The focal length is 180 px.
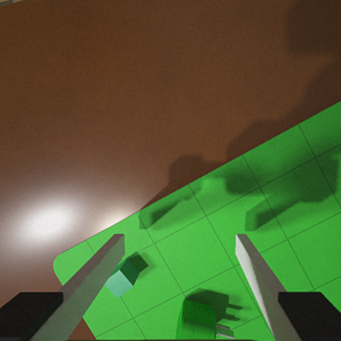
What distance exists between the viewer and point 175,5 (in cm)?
17.0

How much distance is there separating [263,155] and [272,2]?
0.139 metres

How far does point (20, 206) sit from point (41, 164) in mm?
49

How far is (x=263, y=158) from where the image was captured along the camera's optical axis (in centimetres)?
16.7

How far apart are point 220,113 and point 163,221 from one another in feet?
0.390

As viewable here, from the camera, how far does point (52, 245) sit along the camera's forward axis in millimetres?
206

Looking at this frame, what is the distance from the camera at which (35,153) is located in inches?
7.89

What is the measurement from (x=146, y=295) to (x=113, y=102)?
196 mm

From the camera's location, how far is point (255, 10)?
0.160 meters

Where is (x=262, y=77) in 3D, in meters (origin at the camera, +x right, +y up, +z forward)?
(0.087, 0.088, 0.164)

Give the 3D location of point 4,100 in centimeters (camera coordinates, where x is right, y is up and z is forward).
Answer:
(-15.9, 6.8, 20.0)

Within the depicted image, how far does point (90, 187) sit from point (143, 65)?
129mm

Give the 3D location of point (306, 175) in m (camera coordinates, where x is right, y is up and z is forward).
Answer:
(0.131, -0.004, 0.162)

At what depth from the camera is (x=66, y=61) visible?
0.619ft

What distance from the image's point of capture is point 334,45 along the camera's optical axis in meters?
0.152

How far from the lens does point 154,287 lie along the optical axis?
0.192 m

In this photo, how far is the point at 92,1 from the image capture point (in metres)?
0.181
